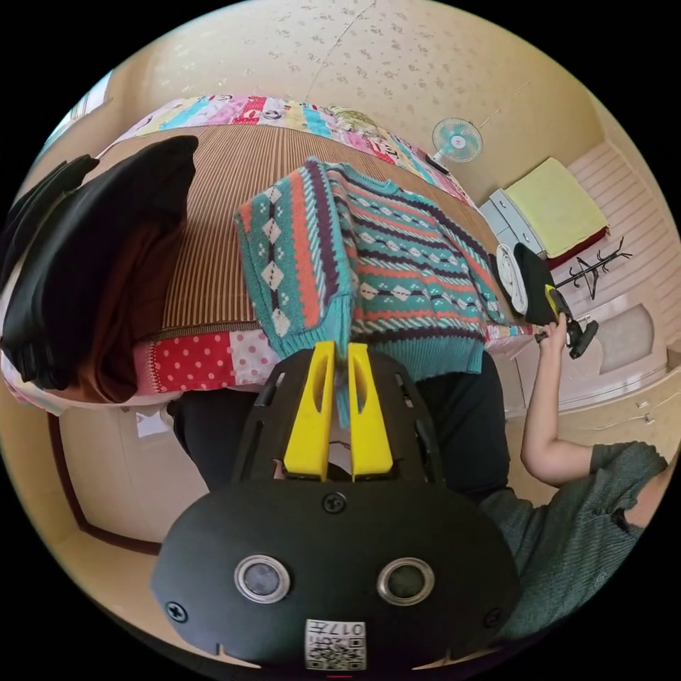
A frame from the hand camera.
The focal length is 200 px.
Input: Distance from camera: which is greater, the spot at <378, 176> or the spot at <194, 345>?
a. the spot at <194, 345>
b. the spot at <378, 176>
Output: b
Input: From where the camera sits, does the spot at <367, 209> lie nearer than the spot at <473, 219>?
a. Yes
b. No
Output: a
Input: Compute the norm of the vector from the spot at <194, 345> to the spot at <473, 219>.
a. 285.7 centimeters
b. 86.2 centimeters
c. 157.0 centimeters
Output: c
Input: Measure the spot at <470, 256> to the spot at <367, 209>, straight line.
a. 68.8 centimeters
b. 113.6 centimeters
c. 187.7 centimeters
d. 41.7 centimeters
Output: d
